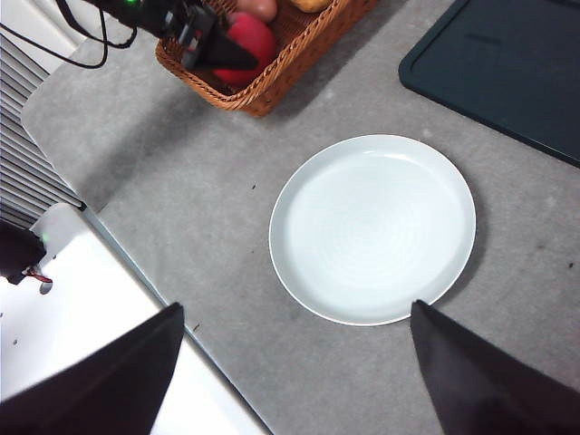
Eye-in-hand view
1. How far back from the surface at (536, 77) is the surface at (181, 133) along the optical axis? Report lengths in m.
about 0.146m
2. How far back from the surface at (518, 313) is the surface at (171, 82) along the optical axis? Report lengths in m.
about 0.264m
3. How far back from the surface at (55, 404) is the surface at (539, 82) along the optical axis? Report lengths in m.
about 0.307m
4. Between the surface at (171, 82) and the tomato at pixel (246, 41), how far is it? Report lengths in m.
about 0.177m
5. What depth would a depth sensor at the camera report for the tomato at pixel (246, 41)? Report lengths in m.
about 0.448m
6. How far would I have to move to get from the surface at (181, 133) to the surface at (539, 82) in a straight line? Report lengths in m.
about 0.402m
